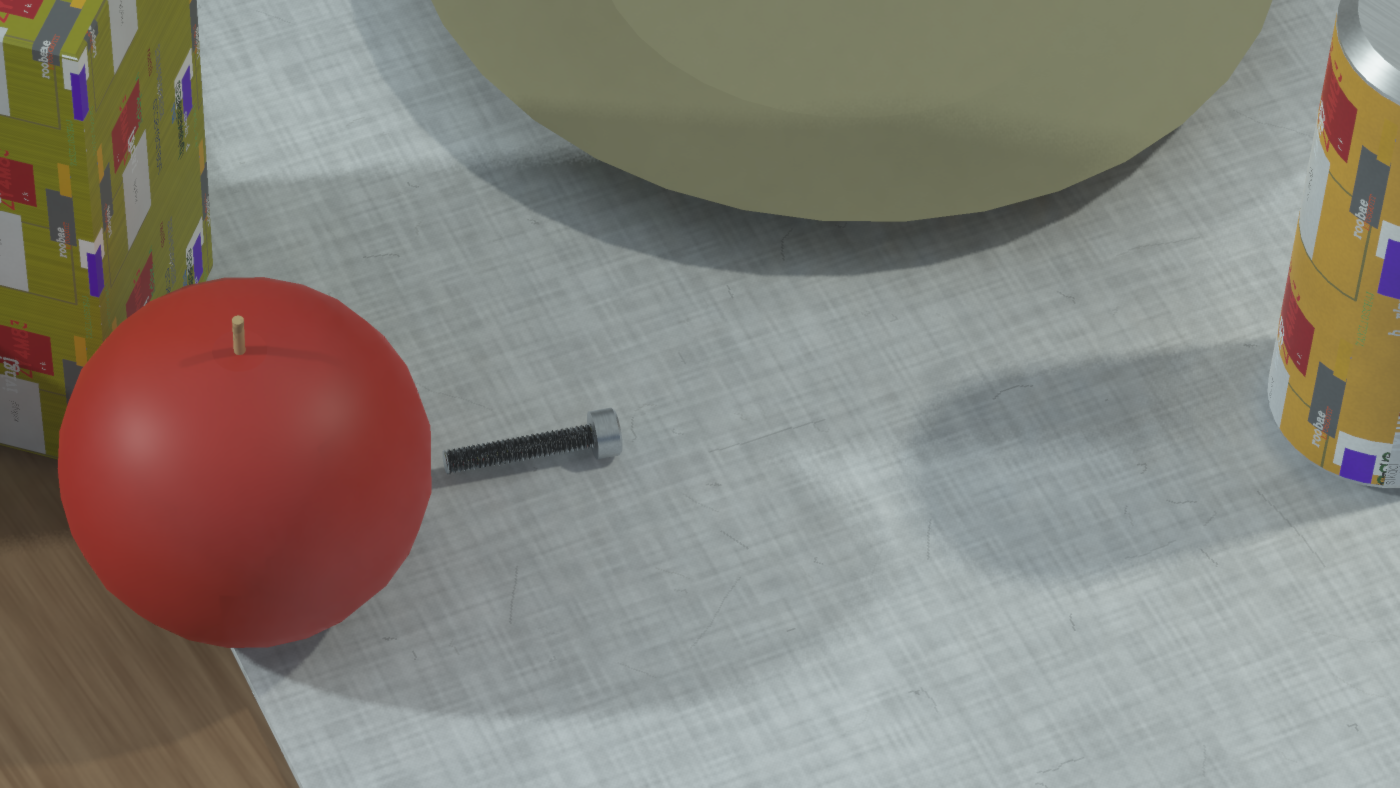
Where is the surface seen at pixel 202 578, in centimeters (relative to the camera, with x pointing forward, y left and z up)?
(108.8, 10.8, -4.0)

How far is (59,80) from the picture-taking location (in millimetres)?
1065

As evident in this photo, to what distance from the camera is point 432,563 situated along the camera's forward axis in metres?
1.152

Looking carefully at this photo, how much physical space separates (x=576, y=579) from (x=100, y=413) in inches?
4.84

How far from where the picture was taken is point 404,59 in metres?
1.254

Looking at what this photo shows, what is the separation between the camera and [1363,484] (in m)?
1.171

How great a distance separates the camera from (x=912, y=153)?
4.017ft

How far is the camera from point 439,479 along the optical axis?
1.168 m

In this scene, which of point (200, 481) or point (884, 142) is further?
point (884, 142)

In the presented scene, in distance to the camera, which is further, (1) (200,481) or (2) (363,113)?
(2) (363,113)

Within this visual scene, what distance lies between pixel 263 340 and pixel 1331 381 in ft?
0.809

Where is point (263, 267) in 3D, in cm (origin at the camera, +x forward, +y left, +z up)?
(120.8, 10.5, 3.0)

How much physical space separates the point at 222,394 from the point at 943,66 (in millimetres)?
249

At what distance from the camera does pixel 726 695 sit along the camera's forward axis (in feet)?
3.711

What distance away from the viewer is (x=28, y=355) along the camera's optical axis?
1.140 m

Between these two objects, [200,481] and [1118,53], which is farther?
[1118,53]

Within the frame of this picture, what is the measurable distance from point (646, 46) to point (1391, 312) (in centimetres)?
22.3

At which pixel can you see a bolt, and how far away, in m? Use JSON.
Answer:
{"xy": [543, 444], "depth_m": 1.166}
